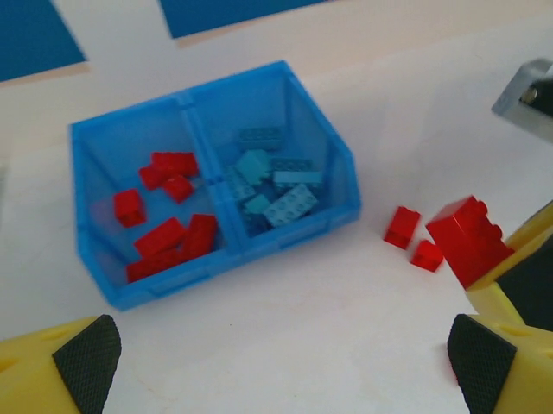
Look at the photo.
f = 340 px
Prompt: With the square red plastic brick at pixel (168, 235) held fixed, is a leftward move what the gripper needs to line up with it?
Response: Yes.

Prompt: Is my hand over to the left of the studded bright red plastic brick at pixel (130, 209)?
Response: No.

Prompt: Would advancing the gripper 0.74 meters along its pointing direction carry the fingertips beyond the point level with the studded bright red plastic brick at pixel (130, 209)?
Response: Yes.

